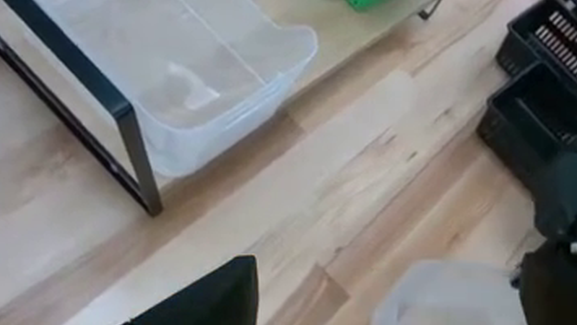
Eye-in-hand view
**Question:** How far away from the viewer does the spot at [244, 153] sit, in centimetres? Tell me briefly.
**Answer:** Roughly 47.1 cm from the viewpoint.

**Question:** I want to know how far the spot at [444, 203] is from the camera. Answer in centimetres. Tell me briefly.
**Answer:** About 50.5 cm from the camera.

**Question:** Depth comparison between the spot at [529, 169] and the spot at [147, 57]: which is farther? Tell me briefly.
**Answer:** The spot at [529, 169], by depth.

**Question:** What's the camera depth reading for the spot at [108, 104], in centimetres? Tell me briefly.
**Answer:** 26.2 cm, roughly.

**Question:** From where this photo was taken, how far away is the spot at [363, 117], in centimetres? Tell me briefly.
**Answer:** 52.6 cm.

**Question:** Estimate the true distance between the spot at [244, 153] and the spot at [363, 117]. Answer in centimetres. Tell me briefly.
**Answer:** ~13.1 cm

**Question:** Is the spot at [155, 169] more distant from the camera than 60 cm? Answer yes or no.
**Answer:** No.

